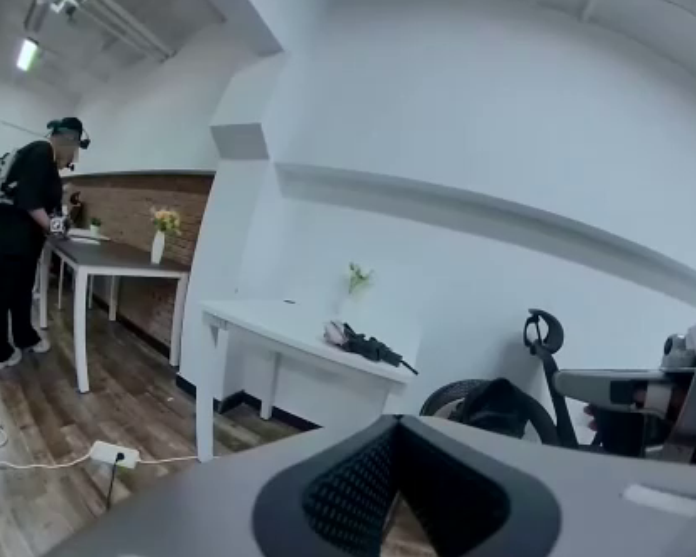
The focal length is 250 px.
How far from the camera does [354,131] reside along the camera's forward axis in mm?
1214

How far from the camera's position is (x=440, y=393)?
3.109 ft

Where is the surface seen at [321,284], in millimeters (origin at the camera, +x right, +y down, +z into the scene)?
(-146, 31, 1384)

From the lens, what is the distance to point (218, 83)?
5.590 feet

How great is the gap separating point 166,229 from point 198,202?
382mm

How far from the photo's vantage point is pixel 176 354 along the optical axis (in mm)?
1753

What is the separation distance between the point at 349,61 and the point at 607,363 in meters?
2.234

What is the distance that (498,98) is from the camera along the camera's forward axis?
0.980 meters

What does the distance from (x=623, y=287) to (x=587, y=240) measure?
326 mm

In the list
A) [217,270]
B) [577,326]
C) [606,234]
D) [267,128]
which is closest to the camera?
[606,234]

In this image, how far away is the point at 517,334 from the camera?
1029 mm

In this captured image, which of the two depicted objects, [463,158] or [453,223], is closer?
[463,158]

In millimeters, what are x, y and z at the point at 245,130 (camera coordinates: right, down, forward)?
(-569, -791, 1252)

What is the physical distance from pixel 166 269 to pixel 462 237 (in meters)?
1.819

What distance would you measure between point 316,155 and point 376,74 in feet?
1.914

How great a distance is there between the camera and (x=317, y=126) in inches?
50.78

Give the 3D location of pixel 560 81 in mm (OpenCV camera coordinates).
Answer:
(1078, -1102, 865)

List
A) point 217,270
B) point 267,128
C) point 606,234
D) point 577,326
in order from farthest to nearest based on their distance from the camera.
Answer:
point 217,270 > point 267,128 > point 577,326 > point 606,234

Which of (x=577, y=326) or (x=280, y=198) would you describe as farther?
(x=280, y=198)

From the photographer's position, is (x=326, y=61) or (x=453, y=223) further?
(x=326, y=61)

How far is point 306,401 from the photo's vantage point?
4.563 ft

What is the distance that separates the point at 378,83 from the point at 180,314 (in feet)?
6.517

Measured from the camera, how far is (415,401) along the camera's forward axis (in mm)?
1182
